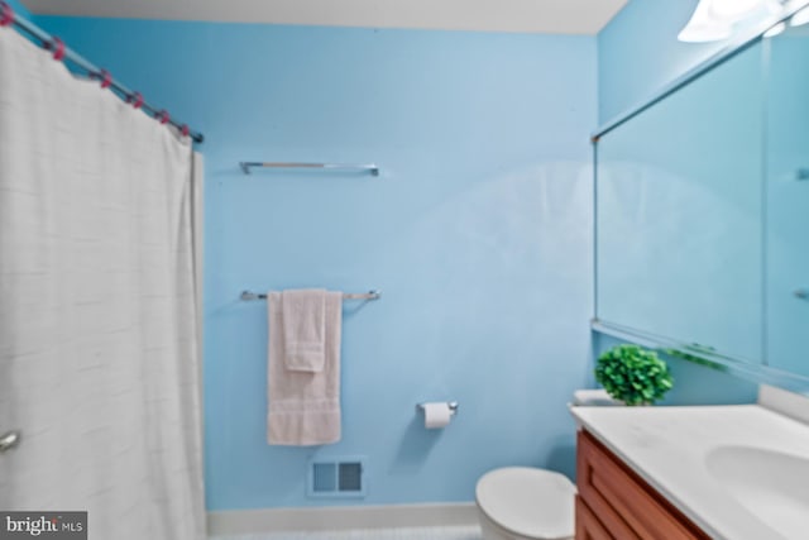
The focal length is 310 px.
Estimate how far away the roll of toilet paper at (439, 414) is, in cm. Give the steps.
Opposite edges: (423, 412), (453, 412)
Physical size ≈ 13.6 cm
Size in the image = 453 - 423 = 30 px
Distance = focal length * physical size / size in the image = 310 * 13.6 / 30 = 140.5 cm
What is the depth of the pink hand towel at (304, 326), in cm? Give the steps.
Opposite edges: (304, 289), (304, 372)
Physical size ≈ 36.9 cm
Size in the image = 372 - 289 = 83 px
Distance = focal length * physical size / size in the image = 310 * 36.9 / 83 = 137.8 cm
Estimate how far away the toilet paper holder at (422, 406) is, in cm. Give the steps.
Opposite edges: (417, 404), (458, 408)
Physical size ≈ 19.4 cm
Size in the image = sqrt((458 - 417)^2 + (408 - 404)^2) = 41 px
Distance = focal length * physical size / size in the image = 310 * 19.4 / 41 = 146.7 cm
